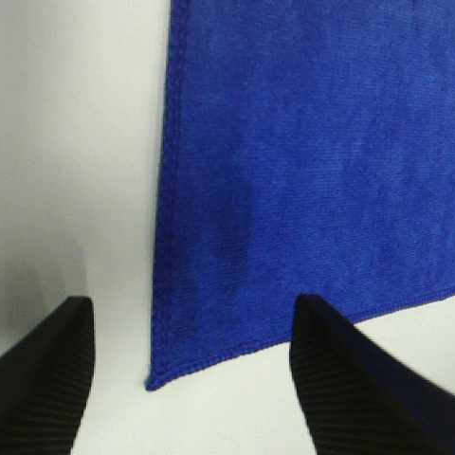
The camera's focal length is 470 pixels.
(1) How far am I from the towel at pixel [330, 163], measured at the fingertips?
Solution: 7.8 cm.
